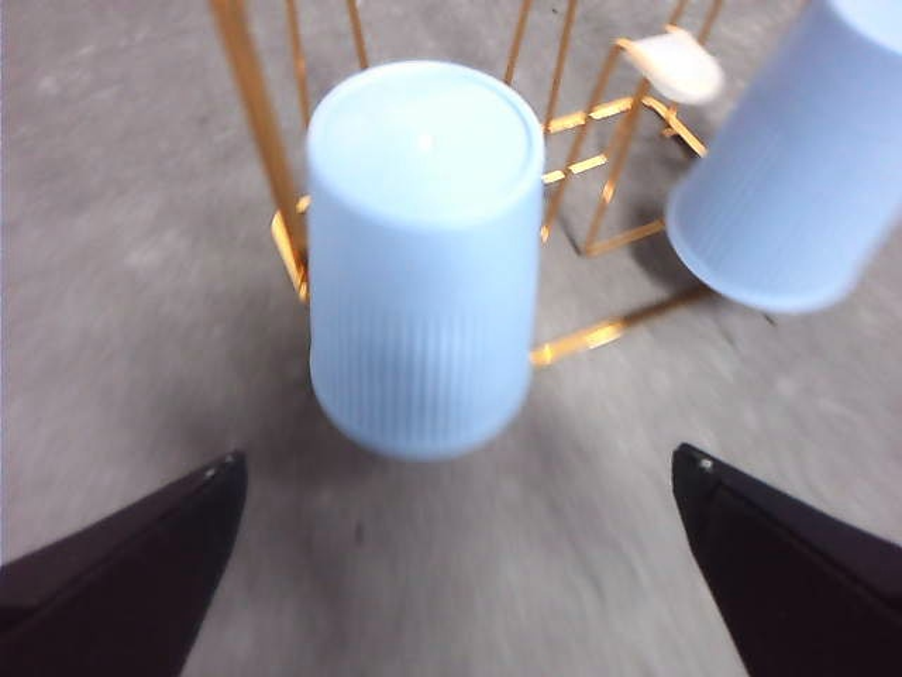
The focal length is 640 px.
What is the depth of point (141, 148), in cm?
33.9
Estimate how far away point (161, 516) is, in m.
0.100
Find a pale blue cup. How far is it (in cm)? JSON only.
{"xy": [427, 151], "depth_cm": 15.2}
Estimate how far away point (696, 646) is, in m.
0.244
